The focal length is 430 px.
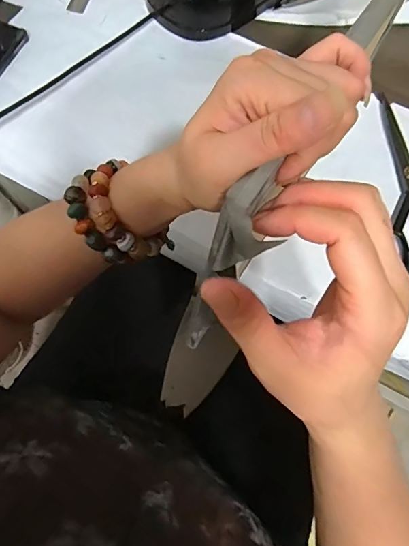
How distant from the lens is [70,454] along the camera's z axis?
0.289 metres

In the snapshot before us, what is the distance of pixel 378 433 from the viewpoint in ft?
0.846

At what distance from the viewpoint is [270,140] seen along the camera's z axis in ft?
0.595

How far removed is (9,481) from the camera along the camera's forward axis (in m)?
0.253

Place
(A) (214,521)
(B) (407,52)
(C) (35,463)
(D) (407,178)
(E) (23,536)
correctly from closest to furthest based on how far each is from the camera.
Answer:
1. (E) (23,536)
2. (C) (35,463)
3. (A) (214,521)
4. (D) (407,178)
5. (B) (407,52)

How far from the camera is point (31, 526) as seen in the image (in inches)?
9.38

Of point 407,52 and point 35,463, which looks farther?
point 407,52

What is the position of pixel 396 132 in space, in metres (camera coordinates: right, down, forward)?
(0.235, -0.176, 0.533)

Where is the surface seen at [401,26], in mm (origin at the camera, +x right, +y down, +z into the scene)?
(275, -348, 584)

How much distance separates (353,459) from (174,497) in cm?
11.6

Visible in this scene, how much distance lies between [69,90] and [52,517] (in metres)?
0.482

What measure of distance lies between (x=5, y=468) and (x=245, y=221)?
0.201m

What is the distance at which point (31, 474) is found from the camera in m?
0.264

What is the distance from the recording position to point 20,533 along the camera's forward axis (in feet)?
0.763

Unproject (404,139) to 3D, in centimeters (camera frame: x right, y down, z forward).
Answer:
(24.4, -16.7, 53.1)

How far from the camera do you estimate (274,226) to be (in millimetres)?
201

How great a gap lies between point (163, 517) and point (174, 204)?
187mm

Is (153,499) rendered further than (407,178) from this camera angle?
No

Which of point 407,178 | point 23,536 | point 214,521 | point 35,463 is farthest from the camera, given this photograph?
point 407,178

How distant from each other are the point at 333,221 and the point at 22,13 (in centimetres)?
60.3

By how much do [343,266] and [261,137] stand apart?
0.215 feet

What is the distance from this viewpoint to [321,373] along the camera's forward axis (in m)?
0.212
